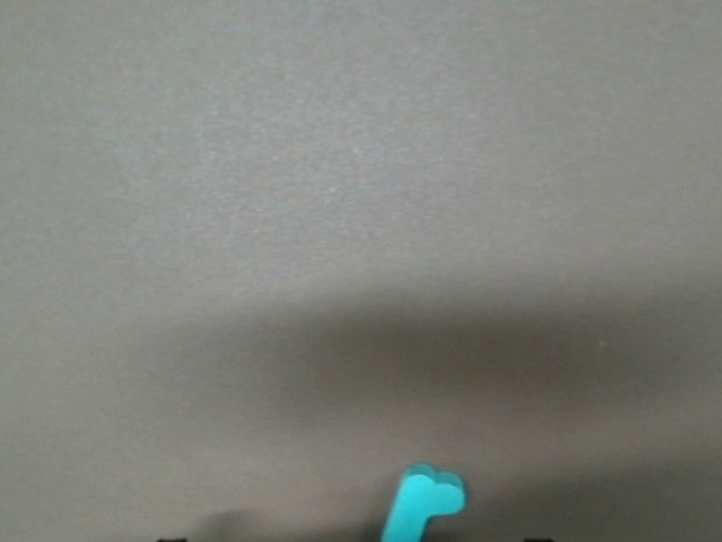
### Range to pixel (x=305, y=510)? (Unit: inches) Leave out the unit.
6.7

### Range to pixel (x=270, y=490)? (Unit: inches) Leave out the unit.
6.7

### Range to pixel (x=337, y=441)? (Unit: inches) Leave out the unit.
6.7

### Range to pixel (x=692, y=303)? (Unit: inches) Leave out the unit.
6.4

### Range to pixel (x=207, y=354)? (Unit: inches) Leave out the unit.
6.7

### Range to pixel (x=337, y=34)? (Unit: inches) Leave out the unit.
6.5

